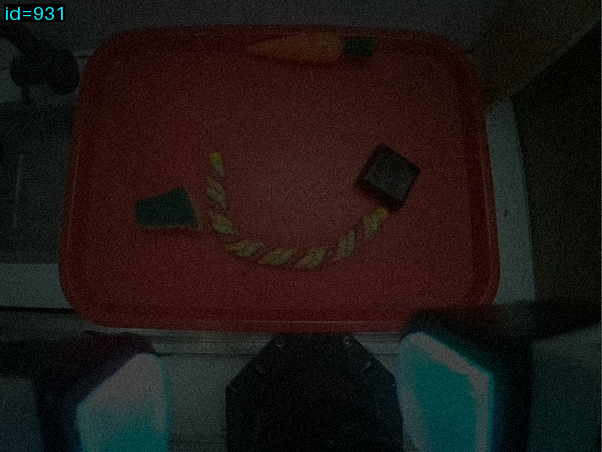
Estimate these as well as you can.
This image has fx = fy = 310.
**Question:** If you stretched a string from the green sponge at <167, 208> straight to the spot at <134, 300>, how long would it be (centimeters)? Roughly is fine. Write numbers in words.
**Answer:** nine centimetres

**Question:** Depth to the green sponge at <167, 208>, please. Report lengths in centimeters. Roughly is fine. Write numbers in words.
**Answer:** twenty-six centimetres

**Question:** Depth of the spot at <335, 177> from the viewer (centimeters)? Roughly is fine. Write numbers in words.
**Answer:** thirty centimetres

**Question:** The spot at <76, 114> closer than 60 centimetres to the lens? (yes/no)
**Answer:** yes

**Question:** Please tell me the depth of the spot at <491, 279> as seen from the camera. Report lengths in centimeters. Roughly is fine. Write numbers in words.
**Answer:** twenty-eight centimetres

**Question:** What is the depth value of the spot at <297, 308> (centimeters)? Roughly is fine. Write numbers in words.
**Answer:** twenty-eight centimetres

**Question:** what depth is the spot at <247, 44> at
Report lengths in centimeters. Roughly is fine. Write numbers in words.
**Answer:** thirty-one centimetres

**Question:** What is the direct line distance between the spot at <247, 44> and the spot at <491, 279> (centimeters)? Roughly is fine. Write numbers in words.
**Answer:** thirty-three centimetres

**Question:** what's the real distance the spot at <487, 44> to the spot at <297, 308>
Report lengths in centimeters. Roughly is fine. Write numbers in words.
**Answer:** thirty-three centimetres

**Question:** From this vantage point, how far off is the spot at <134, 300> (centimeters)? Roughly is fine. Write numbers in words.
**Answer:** twenty-eight centimetres

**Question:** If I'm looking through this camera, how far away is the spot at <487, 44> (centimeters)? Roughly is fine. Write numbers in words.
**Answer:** thirty centimetres

